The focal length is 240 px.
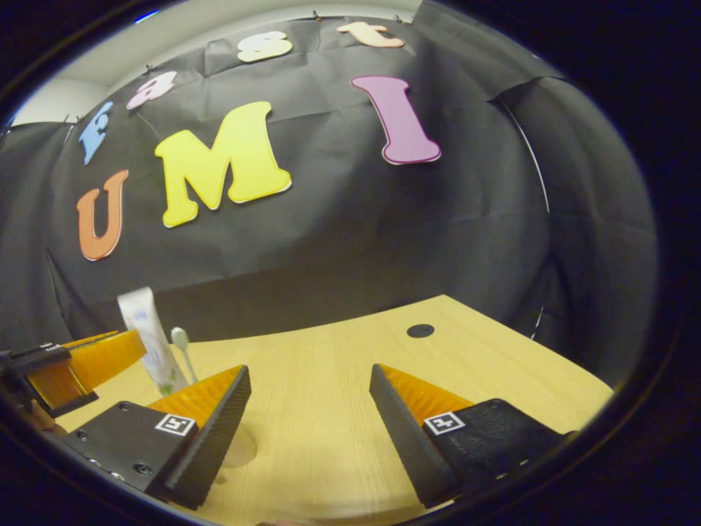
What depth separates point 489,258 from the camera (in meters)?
0.538

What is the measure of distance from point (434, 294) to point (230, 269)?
495 millimetres

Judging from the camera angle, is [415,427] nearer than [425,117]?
Yes

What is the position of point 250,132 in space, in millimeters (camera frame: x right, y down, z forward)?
(-226, -368, 451)

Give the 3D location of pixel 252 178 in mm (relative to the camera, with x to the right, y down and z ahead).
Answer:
(-213, -220, 464)

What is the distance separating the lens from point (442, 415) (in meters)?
0.073

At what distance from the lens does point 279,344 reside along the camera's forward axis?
18.01 inches

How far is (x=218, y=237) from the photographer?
46.9cm

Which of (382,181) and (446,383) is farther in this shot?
(382,181)

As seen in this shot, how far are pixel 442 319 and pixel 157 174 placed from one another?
0.821 meters

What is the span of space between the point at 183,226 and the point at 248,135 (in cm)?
30.2

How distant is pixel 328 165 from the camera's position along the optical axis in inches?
18.52

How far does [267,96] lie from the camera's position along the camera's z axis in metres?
0.444

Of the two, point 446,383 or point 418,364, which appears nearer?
point 446,383

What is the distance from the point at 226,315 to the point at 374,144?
0.570 metres

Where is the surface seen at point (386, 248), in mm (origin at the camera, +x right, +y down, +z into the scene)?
(81, -38, 517)

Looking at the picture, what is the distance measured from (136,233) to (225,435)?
2.169 feet

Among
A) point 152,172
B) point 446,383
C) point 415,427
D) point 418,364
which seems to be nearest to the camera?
point 415,427

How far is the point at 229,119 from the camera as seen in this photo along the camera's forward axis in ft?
1.441

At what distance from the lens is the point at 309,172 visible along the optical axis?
472 millimetres

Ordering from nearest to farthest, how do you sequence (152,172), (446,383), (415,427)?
(415,427), (446,383), (152,172)

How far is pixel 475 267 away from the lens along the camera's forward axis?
0.545 meters

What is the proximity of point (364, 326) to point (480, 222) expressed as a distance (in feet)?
1.319
